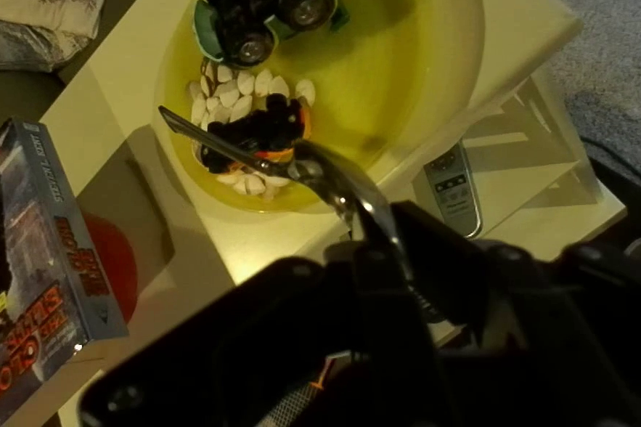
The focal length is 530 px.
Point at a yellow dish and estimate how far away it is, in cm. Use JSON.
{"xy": [375, 73], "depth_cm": 29.4}
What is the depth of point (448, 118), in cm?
27.6
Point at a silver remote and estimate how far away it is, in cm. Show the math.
Position in the image: (446, 170)
Edge pixels: (435, 198), (474, 187)
Apparent size = sqrt((474 - 435)**2 + (198 - 187)**2) = 41 px
Actual size ~ 4.5 cm
Distance from the camera = focal length * actual size / apparent size = 530 * 4.5 / 41 = 58.2 cm
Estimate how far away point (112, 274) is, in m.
0.352
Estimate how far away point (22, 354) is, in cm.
30.0
